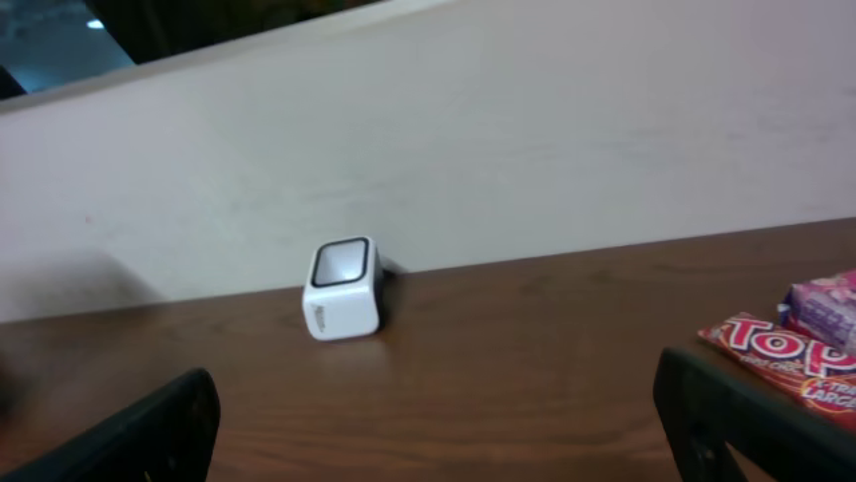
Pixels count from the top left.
<question>What is the lateral distance, with direction, from the gripper tips to the purple packet? Round it. Write numbers in words.</question>
<answer>Thirty-one centimetres right</answer>
<question>Moving forward 9.7 centimetres along where it's aimed, does the hand stay short of the purple packet? Reply YES or NO.</question>
<answer>YES</answer>
